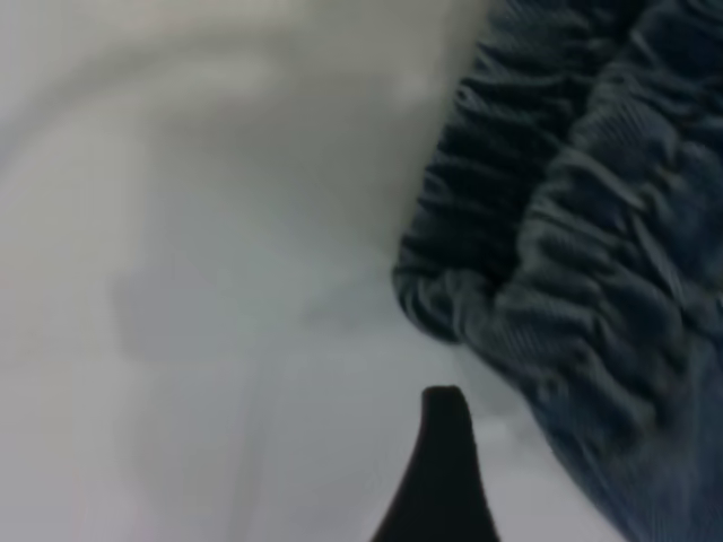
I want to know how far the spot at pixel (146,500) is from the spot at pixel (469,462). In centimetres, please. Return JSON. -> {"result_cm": 8.0}
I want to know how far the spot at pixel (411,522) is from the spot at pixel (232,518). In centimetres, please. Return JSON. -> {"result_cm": 7.5}
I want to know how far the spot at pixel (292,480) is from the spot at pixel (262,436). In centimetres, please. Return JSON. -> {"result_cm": 1.2}
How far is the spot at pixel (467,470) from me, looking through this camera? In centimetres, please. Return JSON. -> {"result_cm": 9.7}
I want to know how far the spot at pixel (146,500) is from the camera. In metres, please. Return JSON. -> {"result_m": 0.146}
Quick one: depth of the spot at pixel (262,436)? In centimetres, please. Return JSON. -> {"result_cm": 14.4}
